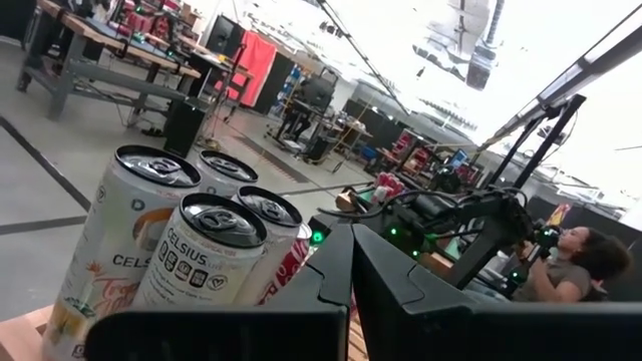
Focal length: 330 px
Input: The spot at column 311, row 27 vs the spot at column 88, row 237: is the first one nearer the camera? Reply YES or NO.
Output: NO
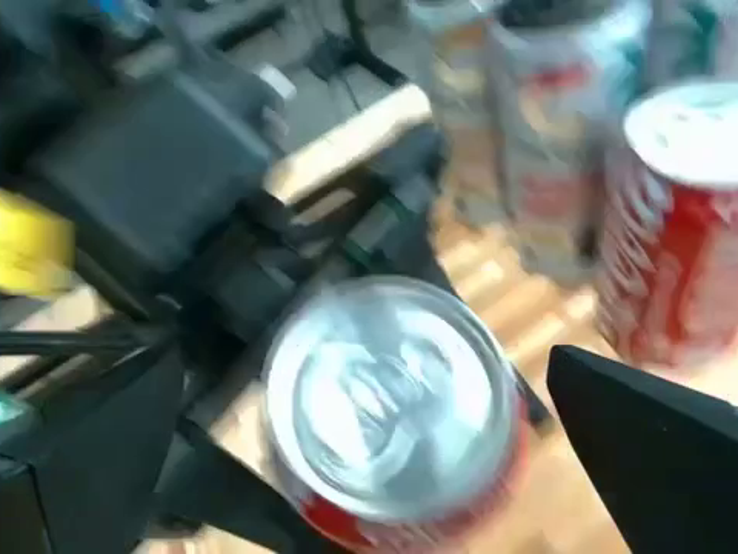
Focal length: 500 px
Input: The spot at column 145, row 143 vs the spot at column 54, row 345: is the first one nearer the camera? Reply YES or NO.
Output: YES
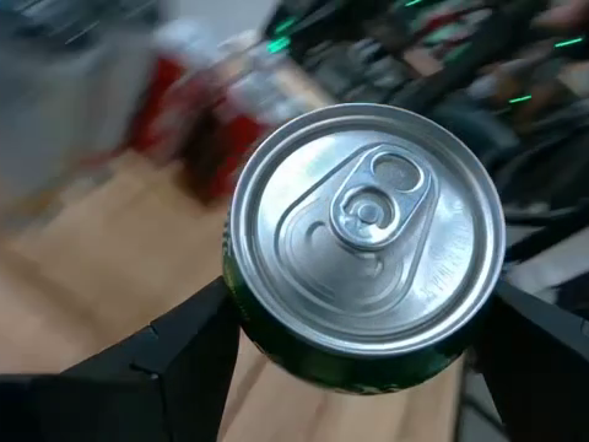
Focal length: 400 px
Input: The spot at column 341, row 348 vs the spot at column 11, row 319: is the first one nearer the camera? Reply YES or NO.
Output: YES
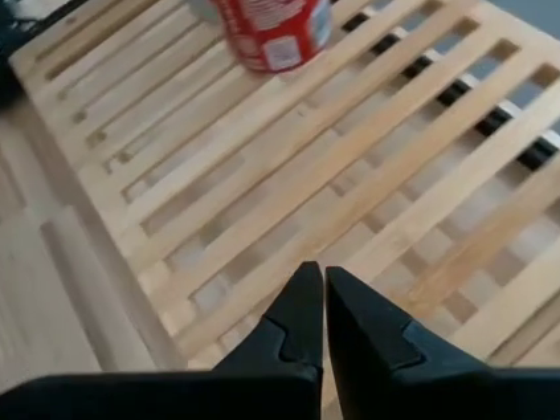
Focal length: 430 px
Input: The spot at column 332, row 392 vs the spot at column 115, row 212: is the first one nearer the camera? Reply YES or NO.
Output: YES
